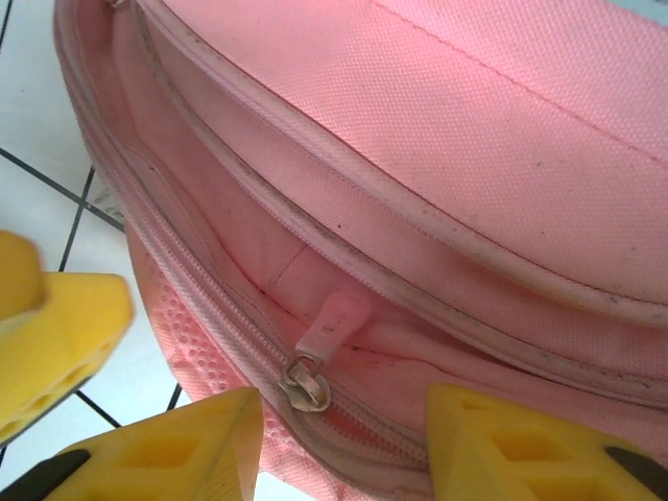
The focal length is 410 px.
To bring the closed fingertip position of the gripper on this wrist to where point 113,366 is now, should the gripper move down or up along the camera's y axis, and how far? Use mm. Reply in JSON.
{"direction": "down", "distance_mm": 26}

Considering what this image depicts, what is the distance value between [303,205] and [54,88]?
7.89 inches

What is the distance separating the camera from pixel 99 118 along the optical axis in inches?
5.60

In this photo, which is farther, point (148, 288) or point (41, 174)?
point (41, 174)

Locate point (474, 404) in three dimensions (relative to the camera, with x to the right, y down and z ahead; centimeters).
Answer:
(2.7, 2.9, 7.9)

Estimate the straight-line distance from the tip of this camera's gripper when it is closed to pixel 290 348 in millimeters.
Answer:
26

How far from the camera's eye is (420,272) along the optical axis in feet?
0.35

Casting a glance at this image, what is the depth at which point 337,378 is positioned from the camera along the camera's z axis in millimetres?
110

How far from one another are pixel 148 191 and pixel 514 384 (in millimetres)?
119

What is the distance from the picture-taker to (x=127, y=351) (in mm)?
217

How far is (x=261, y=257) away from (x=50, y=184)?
0.591 feet

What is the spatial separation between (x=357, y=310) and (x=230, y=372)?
0.04 metres

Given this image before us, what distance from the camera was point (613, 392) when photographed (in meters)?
0.09

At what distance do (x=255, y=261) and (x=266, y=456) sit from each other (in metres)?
0.06

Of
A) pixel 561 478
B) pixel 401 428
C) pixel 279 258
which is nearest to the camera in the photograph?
pixel 561 478

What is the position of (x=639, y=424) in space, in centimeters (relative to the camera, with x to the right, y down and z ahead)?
(6.7, 3.7, 9.0)

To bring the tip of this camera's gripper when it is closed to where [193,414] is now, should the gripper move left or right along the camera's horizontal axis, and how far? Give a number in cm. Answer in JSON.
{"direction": "left", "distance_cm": 2.8}

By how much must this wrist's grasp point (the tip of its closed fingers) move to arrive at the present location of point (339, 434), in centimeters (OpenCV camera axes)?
(-0.1, 1.2, 1.3)

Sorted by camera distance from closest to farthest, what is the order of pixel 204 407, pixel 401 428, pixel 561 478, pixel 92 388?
pixel 561 478
pixel 204 407
pixel 401 428
pixel 92 388

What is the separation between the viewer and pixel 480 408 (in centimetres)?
7.7

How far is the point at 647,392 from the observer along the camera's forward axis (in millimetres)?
90

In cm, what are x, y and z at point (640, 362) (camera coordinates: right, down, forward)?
(6.7, 2.4, 9.0)

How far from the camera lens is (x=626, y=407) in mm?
92

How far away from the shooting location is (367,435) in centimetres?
10.4

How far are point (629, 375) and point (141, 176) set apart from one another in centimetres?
14.5

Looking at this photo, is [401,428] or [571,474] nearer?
[571,474]

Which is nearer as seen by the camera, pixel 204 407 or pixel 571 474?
pixel 571 474
